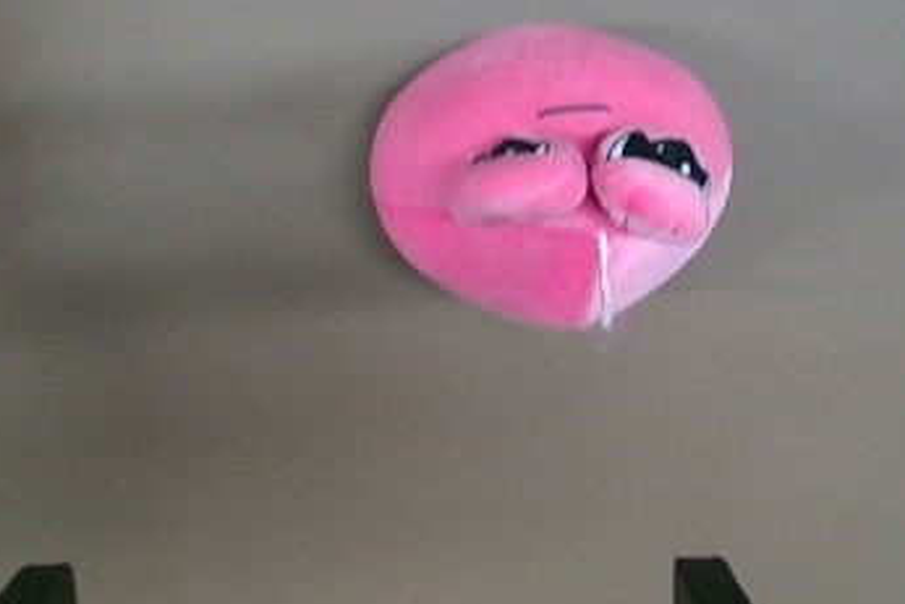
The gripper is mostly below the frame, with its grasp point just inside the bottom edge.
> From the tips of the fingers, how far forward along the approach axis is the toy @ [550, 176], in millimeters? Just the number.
257
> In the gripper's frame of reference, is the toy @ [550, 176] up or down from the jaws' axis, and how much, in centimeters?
4.4 up
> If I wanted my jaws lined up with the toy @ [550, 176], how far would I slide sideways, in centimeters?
5.6 to the right
